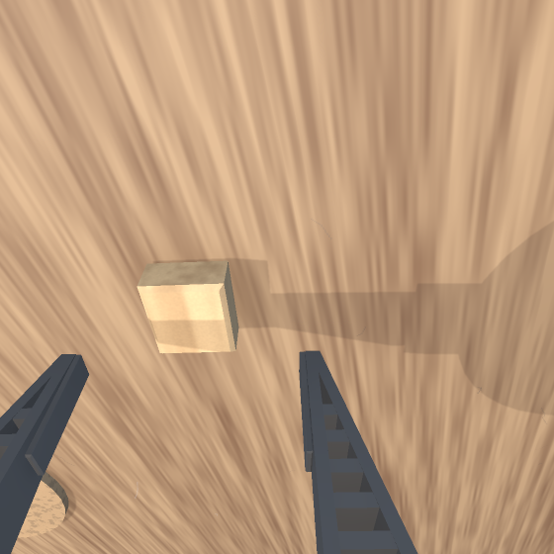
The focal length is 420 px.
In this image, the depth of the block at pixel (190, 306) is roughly 0.106 metres.
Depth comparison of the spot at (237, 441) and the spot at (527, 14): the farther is the spot at (237, 441).
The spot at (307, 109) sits 0.087 metres from the camera.
